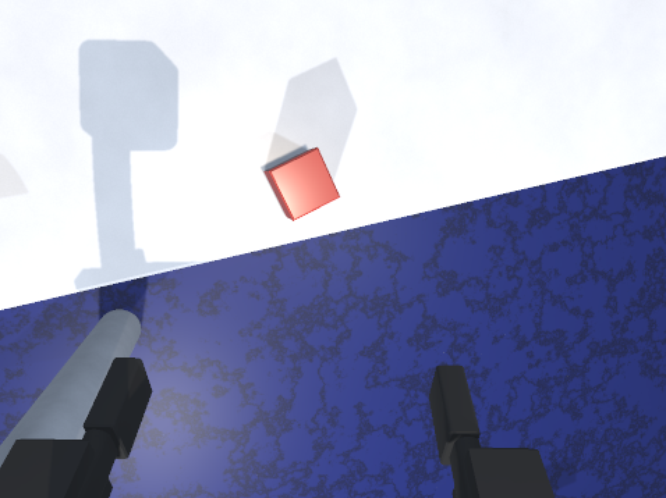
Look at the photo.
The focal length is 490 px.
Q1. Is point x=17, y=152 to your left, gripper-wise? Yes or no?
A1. yes

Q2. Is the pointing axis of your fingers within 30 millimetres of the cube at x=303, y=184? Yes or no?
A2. yes

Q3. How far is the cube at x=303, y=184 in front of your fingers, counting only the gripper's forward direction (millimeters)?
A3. 147 millimetres

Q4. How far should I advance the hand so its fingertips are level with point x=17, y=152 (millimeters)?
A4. 149 millimetres

